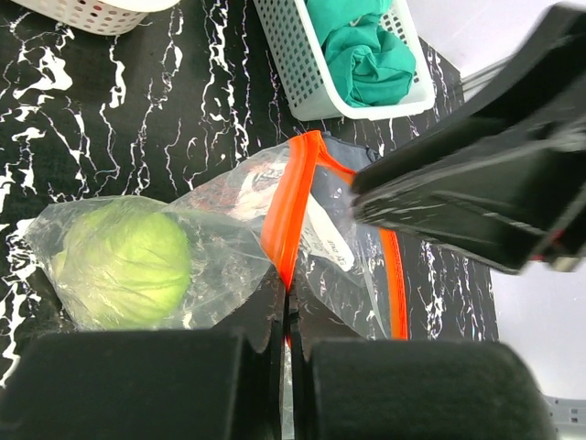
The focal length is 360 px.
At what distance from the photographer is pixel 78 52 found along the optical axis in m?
0.333

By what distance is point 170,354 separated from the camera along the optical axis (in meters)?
0.034

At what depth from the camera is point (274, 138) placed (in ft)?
1.552

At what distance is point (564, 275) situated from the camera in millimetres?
750

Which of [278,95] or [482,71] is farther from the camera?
[482,71]

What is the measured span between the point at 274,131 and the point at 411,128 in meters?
0.366

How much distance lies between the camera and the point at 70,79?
1.062ft

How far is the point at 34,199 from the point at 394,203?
0.288 m

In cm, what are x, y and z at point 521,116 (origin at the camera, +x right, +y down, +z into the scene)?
(10.4, -4.9, 16.2)

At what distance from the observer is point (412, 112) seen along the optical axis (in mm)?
509

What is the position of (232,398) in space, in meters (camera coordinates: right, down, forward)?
(-0.006, 0.016, 0.033)

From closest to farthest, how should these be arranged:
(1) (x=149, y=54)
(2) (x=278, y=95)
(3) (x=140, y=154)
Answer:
(3) (x=140, y=154), (1) (x=149, y=54), (2) (x=278, y=95)

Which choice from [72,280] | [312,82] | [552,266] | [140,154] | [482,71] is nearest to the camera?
[552,266]

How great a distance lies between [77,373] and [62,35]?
400mm

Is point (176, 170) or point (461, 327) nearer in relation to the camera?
point (176, 170)

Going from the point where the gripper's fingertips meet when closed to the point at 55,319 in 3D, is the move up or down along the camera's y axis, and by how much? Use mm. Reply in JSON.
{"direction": "down", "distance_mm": 58}

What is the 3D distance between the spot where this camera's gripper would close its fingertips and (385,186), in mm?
57

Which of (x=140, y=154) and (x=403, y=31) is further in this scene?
(x=403, y=31)

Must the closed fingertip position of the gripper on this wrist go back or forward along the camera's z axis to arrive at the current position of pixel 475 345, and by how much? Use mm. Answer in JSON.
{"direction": "back", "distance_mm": 114}

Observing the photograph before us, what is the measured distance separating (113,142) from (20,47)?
0.103 metres

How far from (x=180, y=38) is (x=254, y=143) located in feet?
0.473

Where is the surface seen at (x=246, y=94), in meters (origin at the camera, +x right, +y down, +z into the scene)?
(-0.061, -0.165, 0.457)

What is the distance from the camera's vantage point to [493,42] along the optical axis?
85.7 cm

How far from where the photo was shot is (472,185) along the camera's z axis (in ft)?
0.494

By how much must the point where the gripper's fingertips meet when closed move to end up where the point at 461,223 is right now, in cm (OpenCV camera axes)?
(7.8, -1.9, 1.2)

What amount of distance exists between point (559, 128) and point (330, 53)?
1.086ft

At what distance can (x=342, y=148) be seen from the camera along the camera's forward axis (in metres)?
0.517
